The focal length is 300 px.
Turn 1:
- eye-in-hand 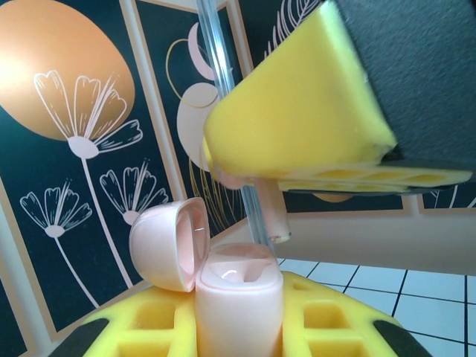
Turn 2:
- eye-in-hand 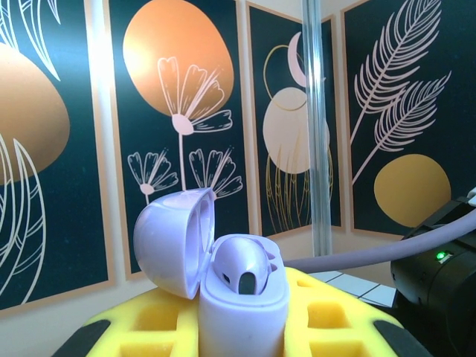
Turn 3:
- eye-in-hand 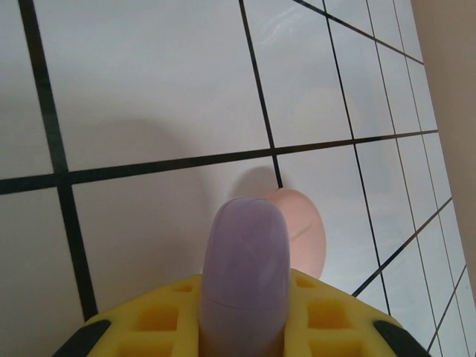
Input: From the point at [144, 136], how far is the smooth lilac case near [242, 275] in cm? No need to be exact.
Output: In the real scene, the point at [144, 136] and the smooth lilac case near [242, 275] are separated by 7 cm, point to point.
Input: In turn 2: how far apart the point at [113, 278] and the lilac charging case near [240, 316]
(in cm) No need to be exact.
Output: The 3D distance between the point at [113, 278] and the lilac charging case near [240, 316] comes to 58 cm.
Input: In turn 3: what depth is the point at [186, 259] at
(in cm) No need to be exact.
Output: The camera sees the point at [186, 259] at a depth of 11 cm.
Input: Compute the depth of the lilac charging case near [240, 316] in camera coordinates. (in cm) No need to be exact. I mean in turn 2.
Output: The camera is separated from the lilac charging case near [240, 316] by 6 cm.
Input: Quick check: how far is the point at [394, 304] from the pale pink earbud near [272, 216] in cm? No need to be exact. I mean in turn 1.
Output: distance from the point at [394, 304] to the pale pink earbud near [272, 216] is roughly 58 cm
